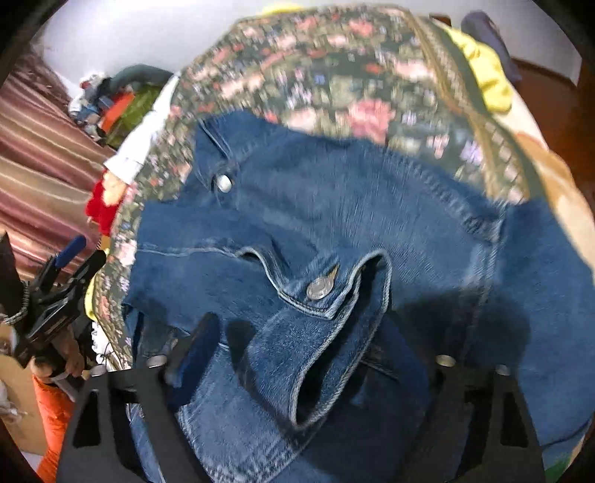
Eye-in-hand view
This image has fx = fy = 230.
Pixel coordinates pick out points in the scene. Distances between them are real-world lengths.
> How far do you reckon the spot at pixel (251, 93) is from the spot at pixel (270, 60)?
Roughly 0.083 m.
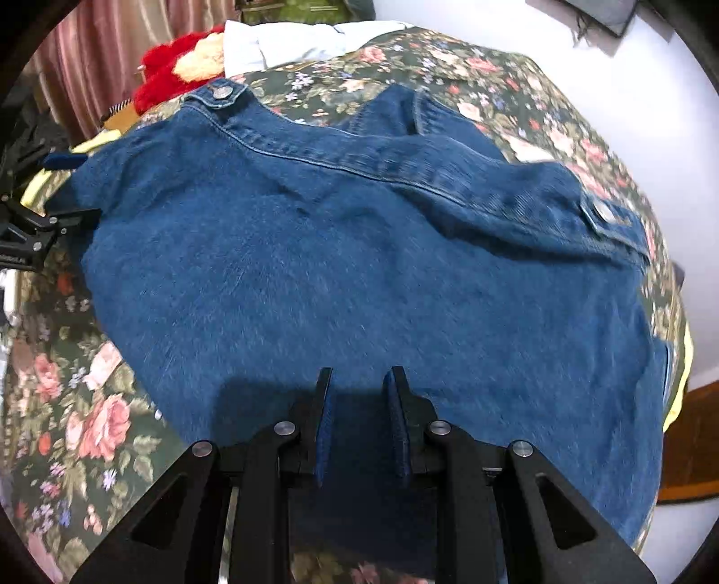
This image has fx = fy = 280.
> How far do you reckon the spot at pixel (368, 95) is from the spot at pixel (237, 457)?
Roughly 0.327 m.
